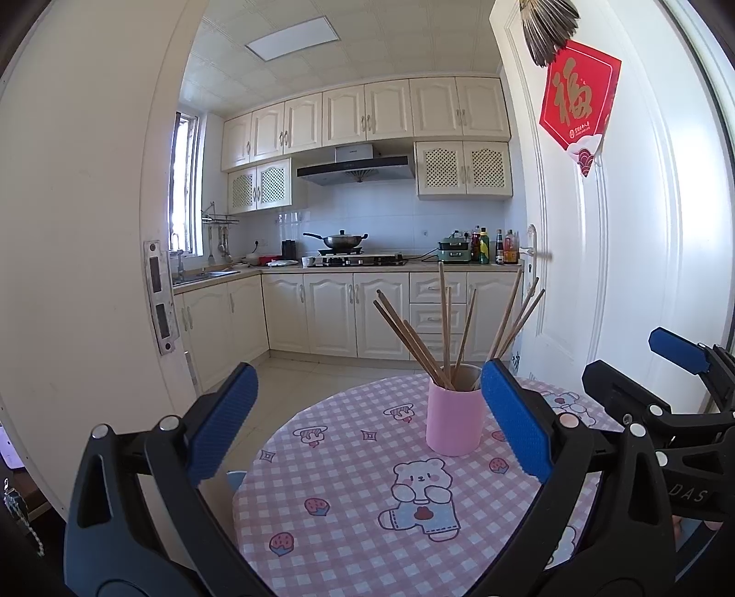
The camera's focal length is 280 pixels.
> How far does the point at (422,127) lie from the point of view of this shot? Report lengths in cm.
Approximately 188.9cm.
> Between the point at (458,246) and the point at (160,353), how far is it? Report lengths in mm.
Around 1943mm, point to point.
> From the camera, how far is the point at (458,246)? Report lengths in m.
About 1.963m.
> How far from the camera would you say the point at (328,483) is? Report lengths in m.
Maybe 0.280m.
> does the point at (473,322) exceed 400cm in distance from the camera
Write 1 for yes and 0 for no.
0
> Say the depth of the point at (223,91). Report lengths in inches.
Roughly 69.0in.
